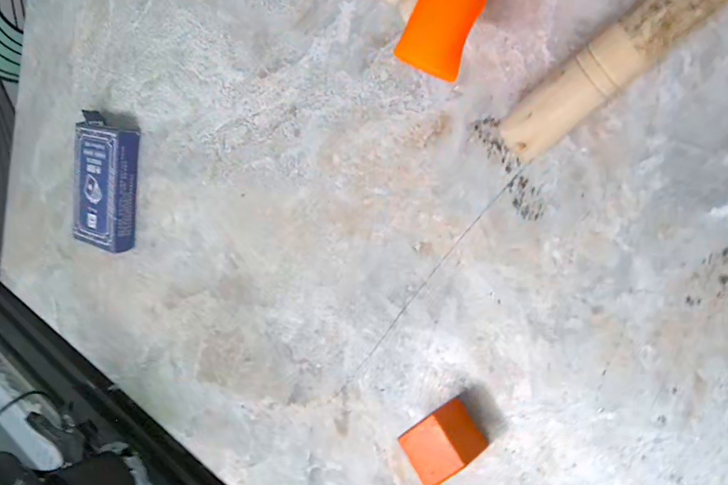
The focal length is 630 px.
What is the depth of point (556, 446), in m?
0.312
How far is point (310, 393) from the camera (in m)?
0.408
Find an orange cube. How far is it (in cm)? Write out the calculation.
Location: (445, 440)
Opposite edges: (412, 464), (475, 422)
Span in the image = sqrt((475 - 412)**2 + (464 - 422)**2) = 76 px
Physical span ~ 3.9 cm
Distance = focal length * physical span / span in the image = 630 * 3.9 / 76 = 32.3 cm
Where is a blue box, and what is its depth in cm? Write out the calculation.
Location: (104, 146)
Opposite edges: (102, 248), (108, 123)
Span in the image = sqrt((108 - 102)**2 + (248 - 123)**2) = 125 px
Physical span ~ 9.3 cm
Distance = focal length * physical span / span in the image = 630 * 9.3 / 125 = 46.9 cm
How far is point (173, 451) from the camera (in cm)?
50.5
